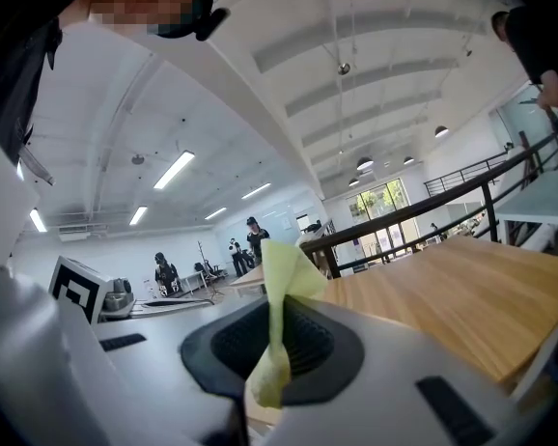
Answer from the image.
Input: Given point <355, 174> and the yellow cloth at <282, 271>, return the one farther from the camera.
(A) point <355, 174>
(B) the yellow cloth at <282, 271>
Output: (A) point <355, 174>
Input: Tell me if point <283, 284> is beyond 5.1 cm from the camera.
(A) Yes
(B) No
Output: (A) Yes
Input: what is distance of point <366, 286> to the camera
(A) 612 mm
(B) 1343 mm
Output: (A) 612 mm
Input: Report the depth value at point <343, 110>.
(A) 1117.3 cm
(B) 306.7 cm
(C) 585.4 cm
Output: (B) 306.7 cm
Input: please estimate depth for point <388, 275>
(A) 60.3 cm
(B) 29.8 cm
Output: (A) 60.3 cm
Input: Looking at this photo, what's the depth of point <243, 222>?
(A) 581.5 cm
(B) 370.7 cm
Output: (A) 581.5 cm
